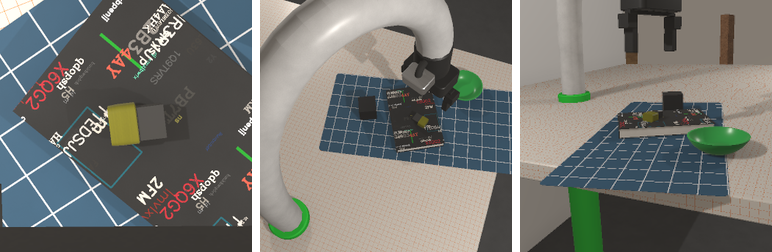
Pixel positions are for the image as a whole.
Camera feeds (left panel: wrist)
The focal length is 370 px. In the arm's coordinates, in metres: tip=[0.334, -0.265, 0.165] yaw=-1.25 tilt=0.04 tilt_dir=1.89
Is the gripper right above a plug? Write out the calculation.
Plug: pixel (136, 123)
Going straight down, the gripper lands at: (128, 136)
Error right in the picture ≈ 0.005 m
Error up in the picture ≈ 0.008 m
Picture right, in the arm's axes = (cos(yaw), sin(yaw)) = (cos(-1.25), sin(-1.25)) = (0.315, -0.949)
Picture up, in the arm's axes = (-sin(yaw), cos(yaw)) = (0.949, 0.315)
Move = error right × picture right + error up × picture up = 0.005 × (0.315, -0.949) + 0.008 × (0.949, 0.315) = (0.009, -0.002) m
Target = tip + move = (0.334, -0.265) + (0.009, -0.002) = (0.343, -0.267) m
Length of the move = √(0.009² + (-0.002)²) = 0.009 m
Lined up (within 0.02 m)? 0.009 < 0.02, so yes
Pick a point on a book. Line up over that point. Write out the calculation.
Book: pixel (201, 110)
Going straight down, the gripper lands at: (128, 136)
Error right in the picture ≈ 0.048 m
Error up in the picture ≈ 0.014 m
Picture right, in the arm's axes = (cos(yaw), sin(yaw)) = (cos(-1.25), sin(-1.25)) = (0.315, -0.949)
Picture up, in the arm's axes = (-sin(yaw), cos(yaw)) = (0.949, 0.315)
Move = error right × picture right + error up × picture up = 0.048 × (0.315, -0.949) + 0.014 × (0.949, 0.315) = (0.028, -0.041) m
Target = tip + move = (0.334, -0.265) + (0.028, -0.041) = (0.362, -0.306) m
Length of the move = √(0.028² + (-0.041)²) = 0.050 m
Already lined up (within 0.02 m)? 0.050 ≥ 0.02, so no
